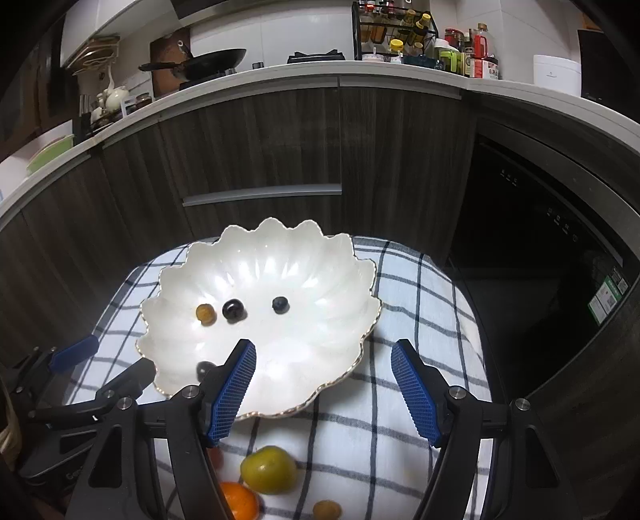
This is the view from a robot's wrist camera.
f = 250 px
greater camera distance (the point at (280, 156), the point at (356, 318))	point at (280, 156)
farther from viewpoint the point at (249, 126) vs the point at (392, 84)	point at (249, 126)
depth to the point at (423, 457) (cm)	16
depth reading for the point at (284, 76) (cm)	48
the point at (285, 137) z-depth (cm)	62
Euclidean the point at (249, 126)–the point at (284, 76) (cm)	18
